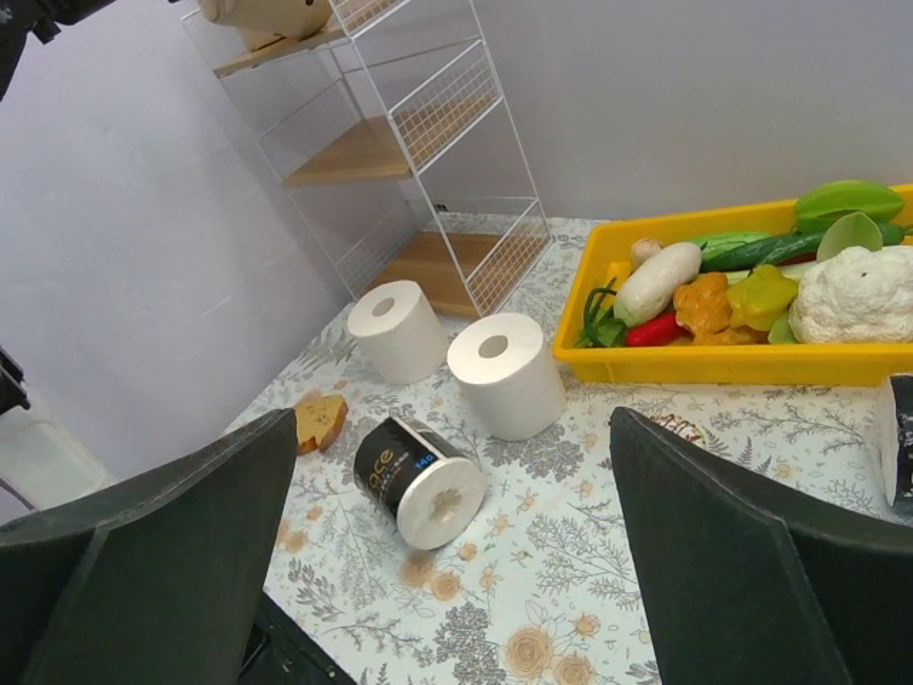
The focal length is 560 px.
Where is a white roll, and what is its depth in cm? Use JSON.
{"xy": [500, 360], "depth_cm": 59.5}
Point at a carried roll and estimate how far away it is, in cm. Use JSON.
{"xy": [425, 484], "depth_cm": 52.9}
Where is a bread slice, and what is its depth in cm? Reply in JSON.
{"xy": [321, 414], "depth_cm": 77.8}
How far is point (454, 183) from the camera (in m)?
1.06
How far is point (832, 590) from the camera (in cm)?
6.0
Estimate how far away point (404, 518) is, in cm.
52.9
